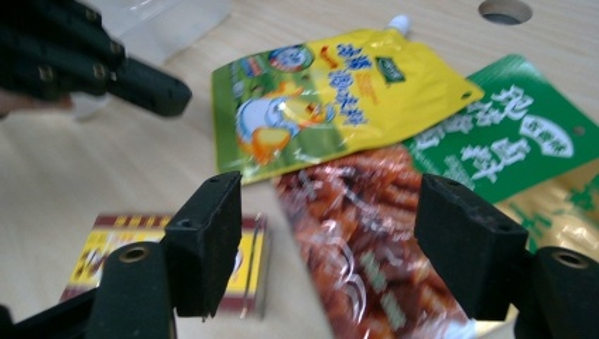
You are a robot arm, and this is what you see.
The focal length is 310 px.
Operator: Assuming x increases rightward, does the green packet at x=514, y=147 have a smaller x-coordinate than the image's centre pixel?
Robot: no
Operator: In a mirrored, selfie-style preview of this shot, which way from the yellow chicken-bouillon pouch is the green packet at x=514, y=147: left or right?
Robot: left
